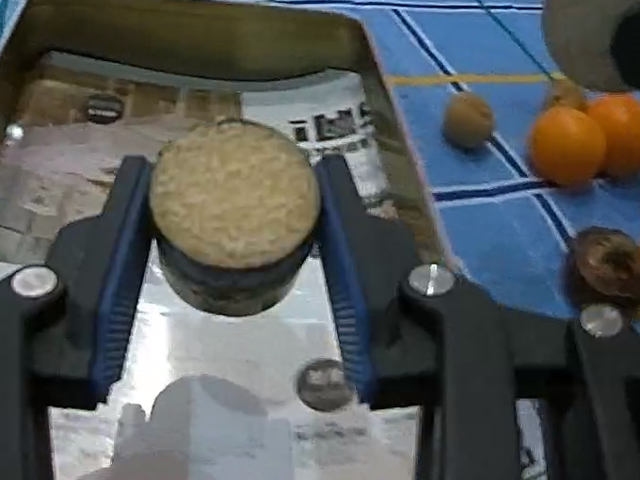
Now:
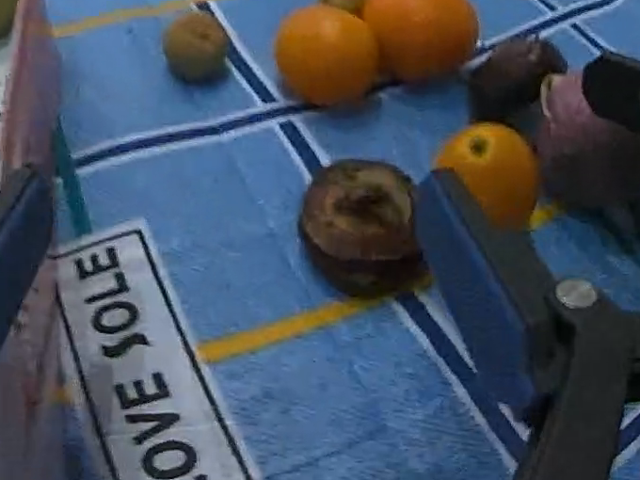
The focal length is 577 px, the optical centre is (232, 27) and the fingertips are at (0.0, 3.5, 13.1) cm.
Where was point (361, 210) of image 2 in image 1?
[619, 262]
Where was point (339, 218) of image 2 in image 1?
[604, 266]
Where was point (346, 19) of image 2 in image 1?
[584, 119]
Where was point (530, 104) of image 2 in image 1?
out of view
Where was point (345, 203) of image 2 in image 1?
[609, 256]
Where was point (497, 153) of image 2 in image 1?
out of view
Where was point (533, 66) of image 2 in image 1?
out of view
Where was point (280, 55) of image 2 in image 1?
[536, 140]
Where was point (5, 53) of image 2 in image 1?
[303, 94]
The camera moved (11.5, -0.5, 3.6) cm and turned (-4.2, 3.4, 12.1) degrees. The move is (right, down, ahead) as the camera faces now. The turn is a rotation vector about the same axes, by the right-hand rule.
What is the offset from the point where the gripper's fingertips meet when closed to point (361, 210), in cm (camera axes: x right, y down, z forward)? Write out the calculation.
Same point in image 1: (619, 262)
Lens distortion: too large to triangulate
Depth ≈ 14.6 cm
Right of the camera ≈ 3.4 cm
Down from the camera ≈ 4.9 cm
From the fingertips = (right, down, depth) - fingertips = (3.4, 4.9, 14.6) - (0.0, 3.5, 13.1) = (3.4, 1.4, 1.5) cm
Between the fingers? maybe
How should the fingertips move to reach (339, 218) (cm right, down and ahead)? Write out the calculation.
Same point in image 1: (604, 266)
Lens distortion: too large to triangulate
Depth ≈ 14.7 cm
Right of the camera ≈ 2.9 cm
Down from the camera ≈ 5.1 cm
From the fingertips = (right, down, depth) - fingertips = (2.9, 5.1, 14.7) - (0.0, 3.5, 13.1) = (2.9, 1.6, 1.6) cm
Between the fingers? no
